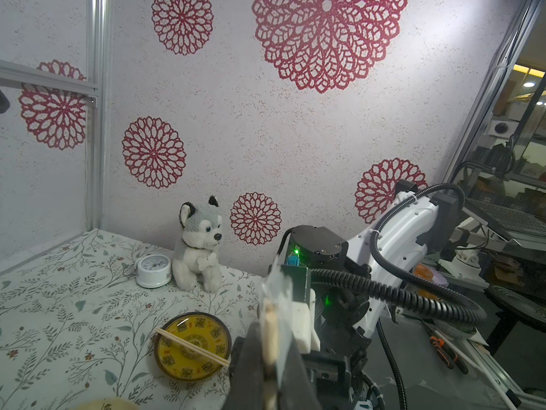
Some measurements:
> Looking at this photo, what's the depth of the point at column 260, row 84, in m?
approximately 0.651 m
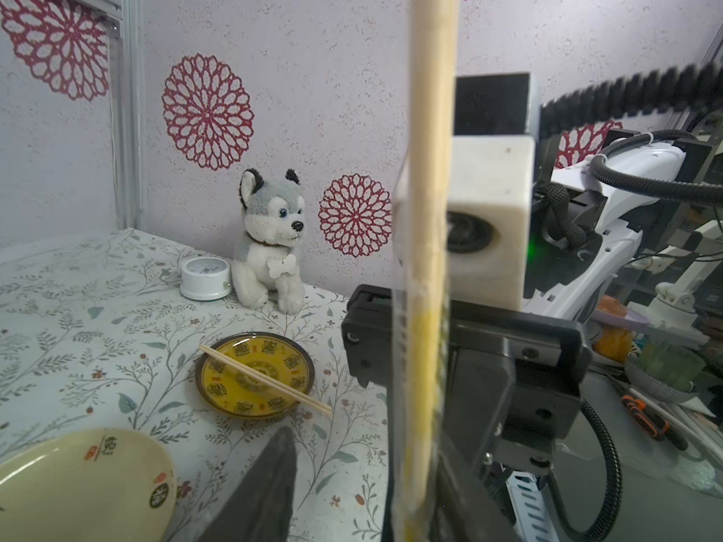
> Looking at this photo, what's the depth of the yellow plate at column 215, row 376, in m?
approximately 0.409 m
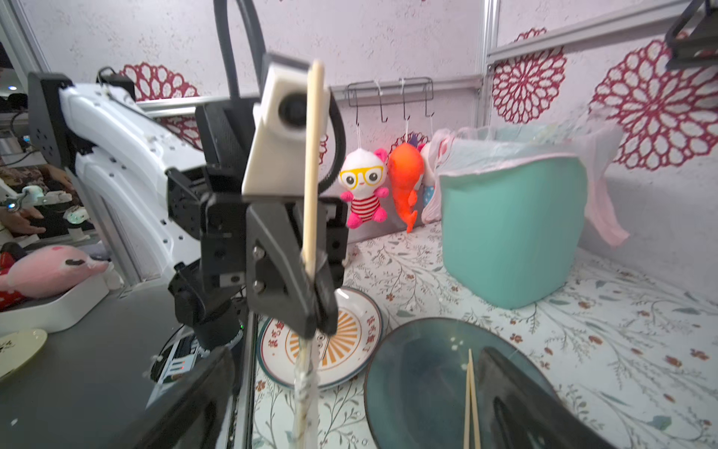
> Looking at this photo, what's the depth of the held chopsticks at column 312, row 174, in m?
approximately 0.123 m
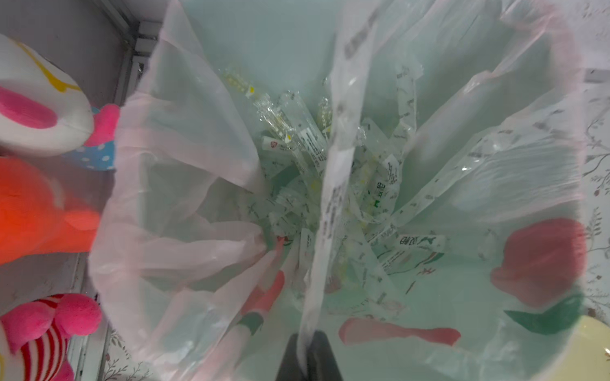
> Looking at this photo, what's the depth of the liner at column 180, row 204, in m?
approximately 0.153 m
